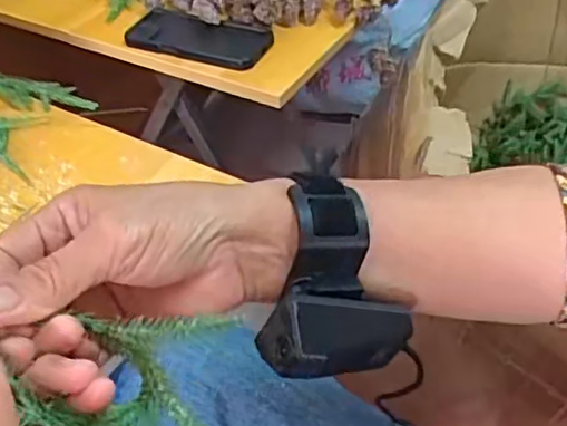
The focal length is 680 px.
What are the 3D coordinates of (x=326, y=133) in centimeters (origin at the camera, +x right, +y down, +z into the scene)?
(9.1, -16.9, 145.8)

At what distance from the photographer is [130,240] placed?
10.79 inches

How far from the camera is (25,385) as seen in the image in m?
0.261

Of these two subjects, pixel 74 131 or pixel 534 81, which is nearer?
pixel 74 131

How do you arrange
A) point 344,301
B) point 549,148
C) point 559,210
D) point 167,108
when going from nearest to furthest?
point 344,301 < point 559,210 < point 167,108 < point 549,148

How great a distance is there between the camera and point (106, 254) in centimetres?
27.3

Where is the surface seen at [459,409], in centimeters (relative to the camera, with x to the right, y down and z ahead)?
(18.2, 20.4, 71.3)

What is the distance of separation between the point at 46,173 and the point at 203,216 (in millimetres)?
378

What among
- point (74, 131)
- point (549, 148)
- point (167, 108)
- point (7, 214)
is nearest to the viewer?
point (7, 214)

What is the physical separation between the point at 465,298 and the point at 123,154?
0.395 metres

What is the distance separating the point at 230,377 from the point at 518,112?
3.291 feet

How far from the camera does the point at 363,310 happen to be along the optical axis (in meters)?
0.308

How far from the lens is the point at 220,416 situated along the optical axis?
17.19 inches

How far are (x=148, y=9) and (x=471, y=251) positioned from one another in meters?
0.586

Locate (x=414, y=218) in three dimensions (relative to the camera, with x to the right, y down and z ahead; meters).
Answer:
(0.063, 0.002, 0.329)

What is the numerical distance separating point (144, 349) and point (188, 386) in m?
0.176

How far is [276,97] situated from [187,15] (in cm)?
18.6

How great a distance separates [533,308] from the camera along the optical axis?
0.357m

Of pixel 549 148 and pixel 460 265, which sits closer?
pixel 460 265

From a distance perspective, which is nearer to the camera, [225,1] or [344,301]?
[344,301]

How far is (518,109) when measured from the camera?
1.288 metres

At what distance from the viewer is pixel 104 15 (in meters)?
0.846

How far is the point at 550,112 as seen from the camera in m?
1.266
